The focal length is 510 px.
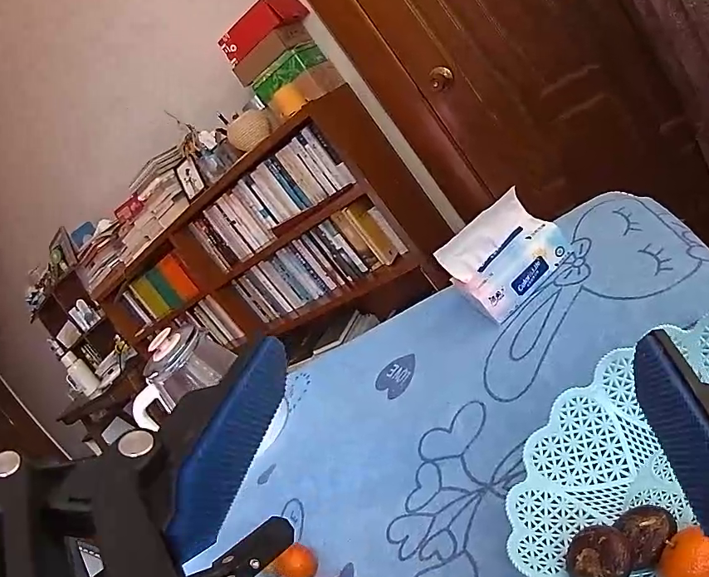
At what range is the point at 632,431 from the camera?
30.9 cm

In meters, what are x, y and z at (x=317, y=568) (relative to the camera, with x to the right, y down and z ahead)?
(-0.047, 0.270, 0.442)

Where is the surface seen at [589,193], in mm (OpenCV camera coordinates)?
(690, -270, 1372)

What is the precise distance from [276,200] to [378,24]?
629mm

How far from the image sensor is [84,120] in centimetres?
199.7

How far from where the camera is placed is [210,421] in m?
0.093

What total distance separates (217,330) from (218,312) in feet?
0.380

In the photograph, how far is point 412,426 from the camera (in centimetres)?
52.2

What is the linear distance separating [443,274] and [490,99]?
1.746 ft

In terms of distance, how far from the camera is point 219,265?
1.882m

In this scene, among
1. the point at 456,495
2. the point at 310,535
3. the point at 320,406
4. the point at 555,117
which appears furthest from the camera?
the point at 555,117

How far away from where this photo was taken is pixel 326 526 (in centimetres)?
48.6

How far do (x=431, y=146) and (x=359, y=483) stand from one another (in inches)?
47.09

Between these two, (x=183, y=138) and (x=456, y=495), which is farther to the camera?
(x=183, y=138)

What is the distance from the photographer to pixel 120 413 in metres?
3.247

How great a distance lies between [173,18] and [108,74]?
0.449 m

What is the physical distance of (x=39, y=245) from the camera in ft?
8.899

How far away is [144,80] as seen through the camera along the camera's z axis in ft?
5.732

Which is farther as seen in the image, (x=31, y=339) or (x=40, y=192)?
(x=31, y=339)

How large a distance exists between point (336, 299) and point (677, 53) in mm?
1199

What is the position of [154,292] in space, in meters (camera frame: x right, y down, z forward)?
(-0.909, 0.044, 2.192)

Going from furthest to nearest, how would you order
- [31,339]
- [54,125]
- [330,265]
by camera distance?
[31,339] > [54,125] > [330,265]

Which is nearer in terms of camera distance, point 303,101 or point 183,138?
point 303,101
